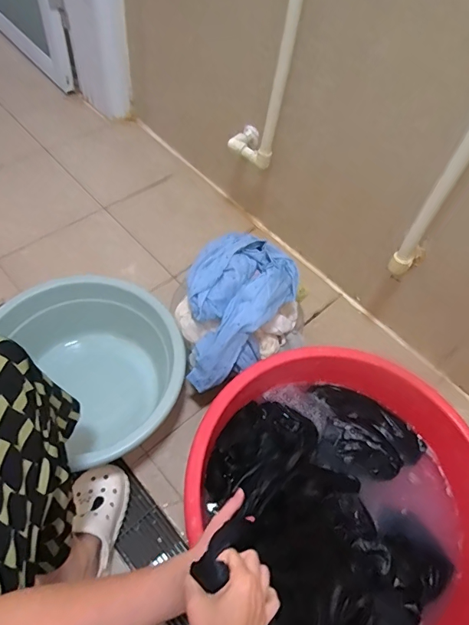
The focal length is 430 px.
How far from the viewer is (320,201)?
1.046 m

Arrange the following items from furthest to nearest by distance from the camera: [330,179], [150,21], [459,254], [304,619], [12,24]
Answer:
[12,24] > [150,21] > [330,179] > [459,254] > [304,619]

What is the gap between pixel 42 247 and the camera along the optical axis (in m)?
1.195

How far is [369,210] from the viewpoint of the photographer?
0.907 meters

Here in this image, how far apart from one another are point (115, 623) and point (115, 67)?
1620 millimetres

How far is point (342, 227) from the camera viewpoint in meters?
1.042

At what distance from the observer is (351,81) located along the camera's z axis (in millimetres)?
830

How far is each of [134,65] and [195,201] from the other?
48.8cm

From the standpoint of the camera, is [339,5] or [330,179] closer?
[339,5]

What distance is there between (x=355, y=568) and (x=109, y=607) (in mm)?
384

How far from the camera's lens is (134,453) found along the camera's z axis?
0.872 meters

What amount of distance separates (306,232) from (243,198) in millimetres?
246

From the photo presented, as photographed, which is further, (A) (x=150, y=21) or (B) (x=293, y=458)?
(A) (x=150, y=21)

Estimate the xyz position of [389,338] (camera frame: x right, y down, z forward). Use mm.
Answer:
(394, 67, 1088)

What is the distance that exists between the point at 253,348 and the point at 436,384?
0.497 meters

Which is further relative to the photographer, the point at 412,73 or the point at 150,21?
the point at 150,21

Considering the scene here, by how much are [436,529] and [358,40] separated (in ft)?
2.881

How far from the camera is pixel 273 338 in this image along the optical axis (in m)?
0.871

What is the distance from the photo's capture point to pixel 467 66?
0.667 metres

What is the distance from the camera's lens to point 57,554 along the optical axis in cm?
58.9

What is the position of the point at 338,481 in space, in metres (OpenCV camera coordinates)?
(0.183, 0.298, 0.754)

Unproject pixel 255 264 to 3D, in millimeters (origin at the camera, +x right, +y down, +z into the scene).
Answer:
(40, -92, 822)

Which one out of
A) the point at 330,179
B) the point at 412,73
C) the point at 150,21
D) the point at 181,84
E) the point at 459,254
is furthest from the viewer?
the point at 181,84
